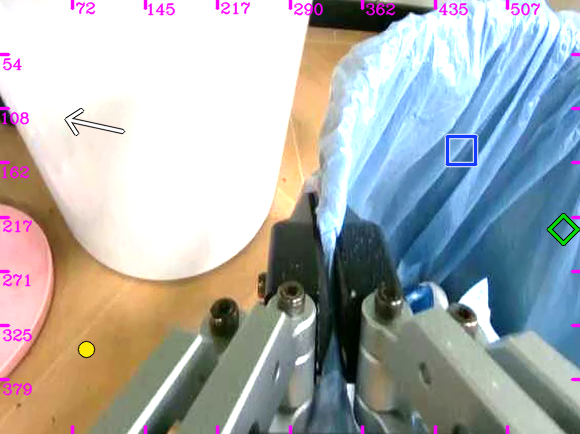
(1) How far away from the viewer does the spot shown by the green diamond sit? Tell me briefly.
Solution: Roughly 20.1 centimeters.
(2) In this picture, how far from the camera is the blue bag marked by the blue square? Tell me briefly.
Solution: 19.6 centimeters or so.
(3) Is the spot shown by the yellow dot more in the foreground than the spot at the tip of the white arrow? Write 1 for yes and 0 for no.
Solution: 0
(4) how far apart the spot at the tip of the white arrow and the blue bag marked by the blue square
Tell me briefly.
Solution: Around 32.4 centimeters, point to point.
